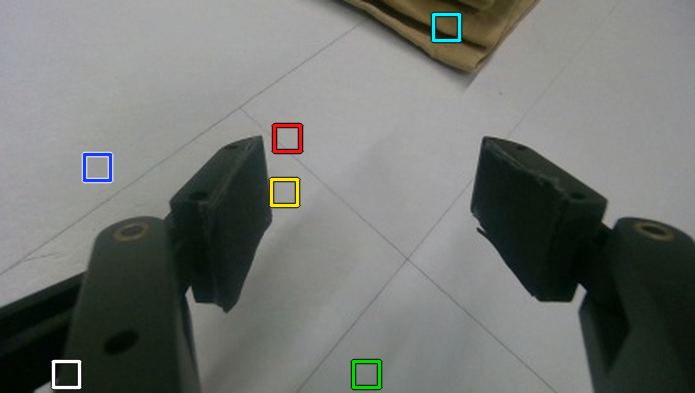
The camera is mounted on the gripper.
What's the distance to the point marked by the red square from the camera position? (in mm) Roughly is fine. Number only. 148
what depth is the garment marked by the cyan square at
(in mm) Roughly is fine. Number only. 177
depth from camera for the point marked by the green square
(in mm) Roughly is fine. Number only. 117
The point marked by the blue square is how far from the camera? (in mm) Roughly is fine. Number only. 130
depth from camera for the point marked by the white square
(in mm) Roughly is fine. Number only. 46
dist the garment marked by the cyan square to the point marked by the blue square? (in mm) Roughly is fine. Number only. 167
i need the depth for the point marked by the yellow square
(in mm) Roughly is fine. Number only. 138
